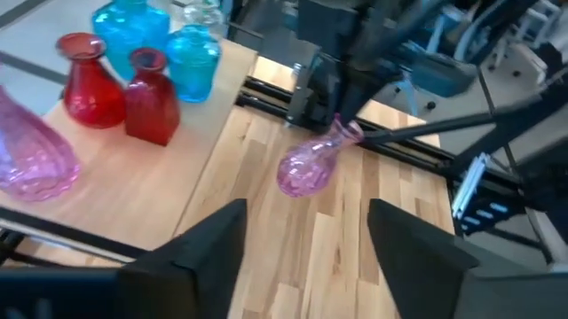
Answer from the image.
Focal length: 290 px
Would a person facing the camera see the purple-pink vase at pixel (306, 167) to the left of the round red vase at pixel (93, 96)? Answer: yes
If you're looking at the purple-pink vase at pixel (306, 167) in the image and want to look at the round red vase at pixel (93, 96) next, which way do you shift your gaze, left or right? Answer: left
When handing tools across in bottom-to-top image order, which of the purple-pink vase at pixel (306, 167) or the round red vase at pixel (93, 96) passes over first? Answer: the purple-pink vase
